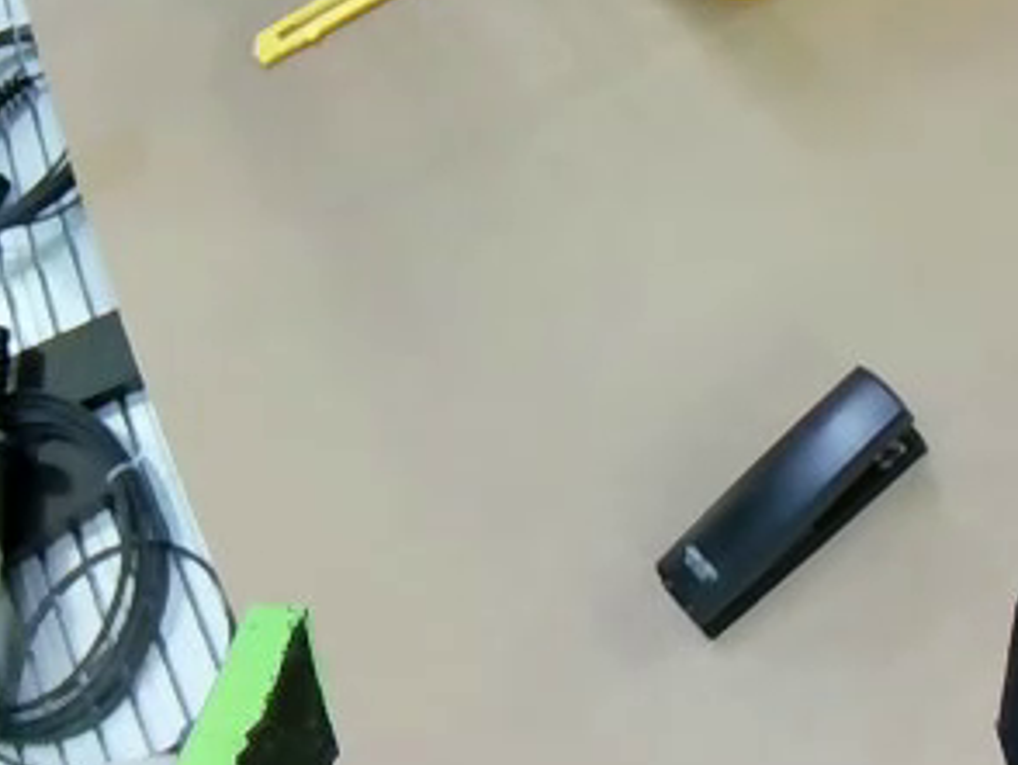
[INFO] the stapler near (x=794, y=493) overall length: 11.5 centimeters.
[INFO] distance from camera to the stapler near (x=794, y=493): 45.9 centimeters.
